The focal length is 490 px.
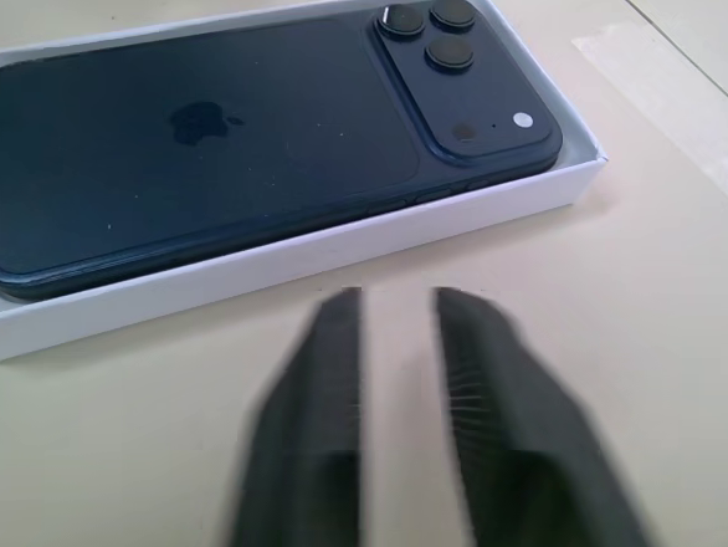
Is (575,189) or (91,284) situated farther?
(575,189)

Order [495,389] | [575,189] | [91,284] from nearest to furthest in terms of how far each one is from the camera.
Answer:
[495,389], [91,284], [575,189]

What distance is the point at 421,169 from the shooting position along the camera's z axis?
13.8cm

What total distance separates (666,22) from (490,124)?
144 mm

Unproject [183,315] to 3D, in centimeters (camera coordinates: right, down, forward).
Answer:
(-4.7, 1.1, 12.8)

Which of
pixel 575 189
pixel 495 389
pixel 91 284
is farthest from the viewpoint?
pixel 575 189

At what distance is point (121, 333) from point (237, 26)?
0.344 feet

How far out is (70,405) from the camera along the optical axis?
0.377 ft

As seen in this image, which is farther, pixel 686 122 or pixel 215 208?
pixel 686 122

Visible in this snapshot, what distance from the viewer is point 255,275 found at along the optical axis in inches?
4.92

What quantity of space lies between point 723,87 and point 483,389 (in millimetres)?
212

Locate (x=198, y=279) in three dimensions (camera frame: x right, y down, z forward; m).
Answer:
(-0.040, 0.001, 0.118)

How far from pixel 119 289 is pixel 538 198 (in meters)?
0.120

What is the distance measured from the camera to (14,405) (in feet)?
0.374

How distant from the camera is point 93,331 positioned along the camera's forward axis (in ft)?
0.398

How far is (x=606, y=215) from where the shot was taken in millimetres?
163

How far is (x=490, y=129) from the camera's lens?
5.82 inches

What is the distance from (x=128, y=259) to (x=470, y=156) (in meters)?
0.095

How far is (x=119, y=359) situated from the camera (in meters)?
0.121

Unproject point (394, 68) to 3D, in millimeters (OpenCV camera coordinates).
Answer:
(10, -66, 157)

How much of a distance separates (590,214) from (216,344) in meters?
0.125

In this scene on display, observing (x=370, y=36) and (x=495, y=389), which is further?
(x=370, y=36)

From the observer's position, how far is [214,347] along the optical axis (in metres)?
0.125
